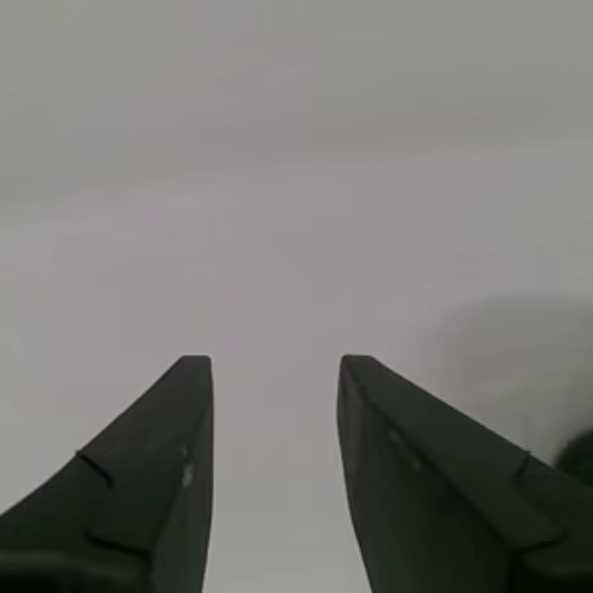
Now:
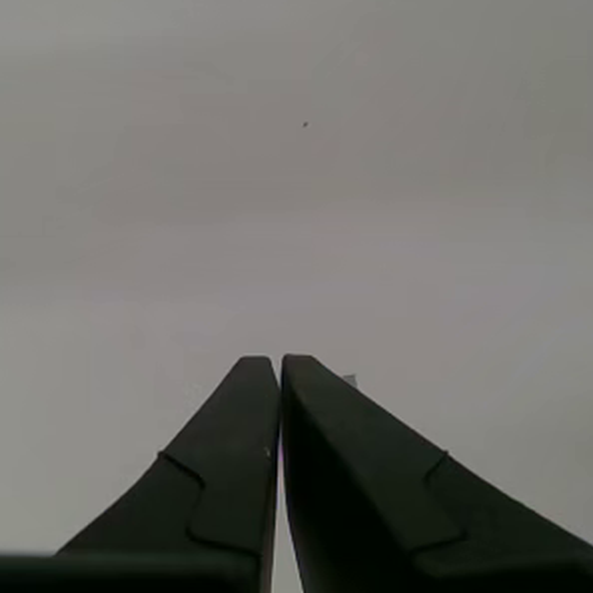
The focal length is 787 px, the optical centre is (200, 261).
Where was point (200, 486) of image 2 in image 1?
on the gripper
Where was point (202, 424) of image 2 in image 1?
on the gripper
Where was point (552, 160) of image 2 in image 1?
out of view
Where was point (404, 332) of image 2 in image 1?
out of view
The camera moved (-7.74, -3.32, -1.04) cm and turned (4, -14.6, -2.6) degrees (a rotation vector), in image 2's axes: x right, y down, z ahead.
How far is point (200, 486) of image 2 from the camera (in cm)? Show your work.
Same point in image 1: it moves with the camera, so can't triangulate
Estimated depth ≈ 6.7 cm
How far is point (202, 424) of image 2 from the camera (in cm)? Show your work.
Same point in image 1: it moves with the camera, so can't triangulate
Estimated depth ≈ 8.1 cm
